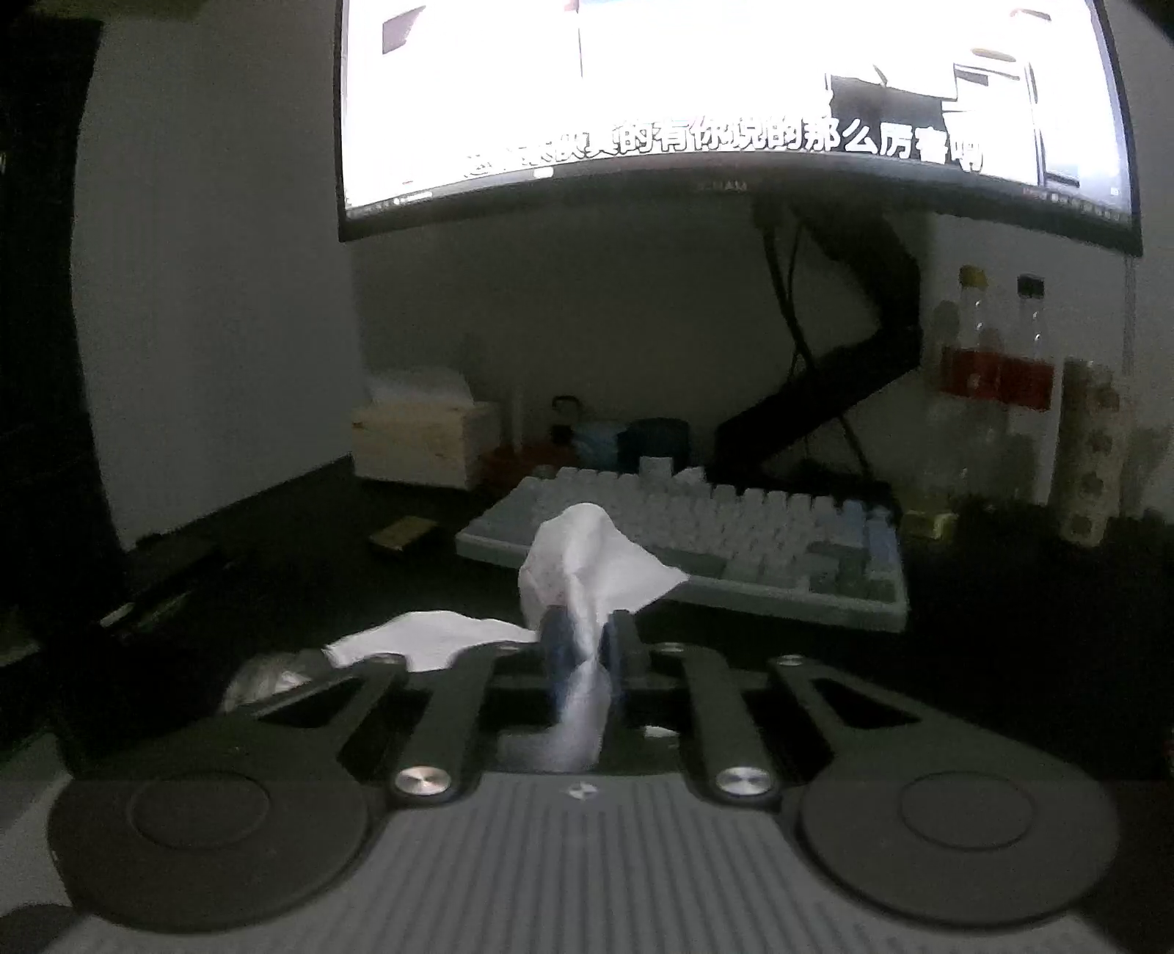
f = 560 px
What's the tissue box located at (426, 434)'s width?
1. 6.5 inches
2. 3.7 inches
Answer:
1. 6.5 inches
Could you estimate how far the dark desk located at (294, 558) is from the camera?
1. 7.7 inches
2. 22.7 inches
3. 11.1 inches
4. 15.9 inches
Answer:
4. 15.9 inches
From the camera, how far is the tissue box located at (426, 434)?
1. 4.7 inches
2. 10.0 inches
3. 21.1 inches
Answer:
3. 21.1 inches
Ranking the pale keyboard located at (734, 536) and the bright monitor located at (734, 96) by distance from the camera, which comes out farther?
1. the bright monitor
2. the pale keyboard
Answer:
2. the pale keyboard
